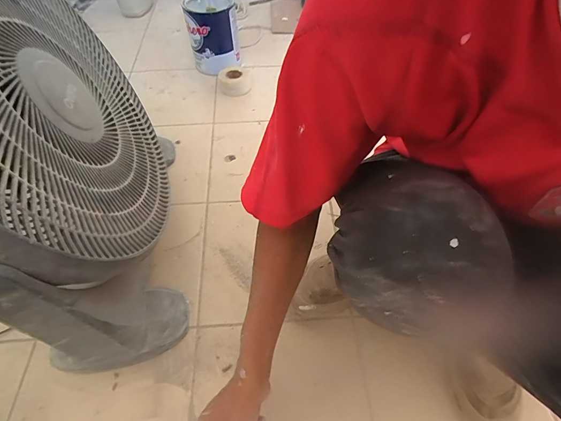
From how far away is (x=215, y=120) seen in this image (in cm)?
99.7

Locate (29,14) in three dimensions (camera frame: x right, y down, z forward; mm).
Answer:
(-375, -293, 491)

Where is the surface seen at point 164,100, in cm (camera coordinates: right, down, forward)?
(-37.7, -35.6, 105.7)

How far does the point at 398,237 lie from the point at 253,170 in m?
0.204

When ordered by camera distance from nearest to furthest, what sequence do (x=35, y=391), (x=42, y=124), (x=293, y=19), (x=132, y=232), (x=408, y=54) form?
(x=408, y=54) → (x=42, y=124) → (x=132, y=232) → (x=35, y=391) → (x=293, y=19)

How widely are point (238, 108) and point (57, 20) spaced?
55.0 cm

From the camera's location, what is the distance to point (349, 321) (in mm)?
633

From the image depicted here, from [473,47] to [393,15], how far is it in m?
0.054

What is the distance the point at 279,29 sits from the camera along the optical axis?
4.272 feet

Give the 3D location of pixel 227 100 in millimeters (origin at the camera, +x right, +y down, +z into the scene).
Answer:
(-170, -354, 1049)

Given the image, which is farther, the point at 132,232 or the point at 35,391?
the point at 35,391

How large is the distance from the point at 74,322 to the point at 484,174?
50.6cm

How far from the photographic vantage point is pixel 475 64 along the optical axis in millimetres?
205

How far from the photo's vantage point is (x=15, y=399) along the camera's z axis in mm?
560

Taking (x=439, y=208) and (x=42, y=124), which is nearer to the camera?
(x=439, y=208)

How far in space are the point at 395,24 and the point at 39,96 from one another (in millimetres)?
456

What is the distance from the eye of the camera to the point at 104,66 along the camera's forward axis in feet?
2.083

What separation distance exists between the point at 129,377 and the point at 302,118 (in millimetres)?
560

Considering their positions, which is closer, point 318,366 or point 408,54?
point 408,54

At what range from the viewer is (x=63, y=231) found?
1.254 feet

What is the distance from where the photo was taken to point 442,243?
0.202 m

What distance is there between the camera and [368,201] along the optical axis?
261 millimetres

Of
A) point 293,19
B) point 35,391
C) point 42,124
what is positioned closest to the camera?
point 42,124
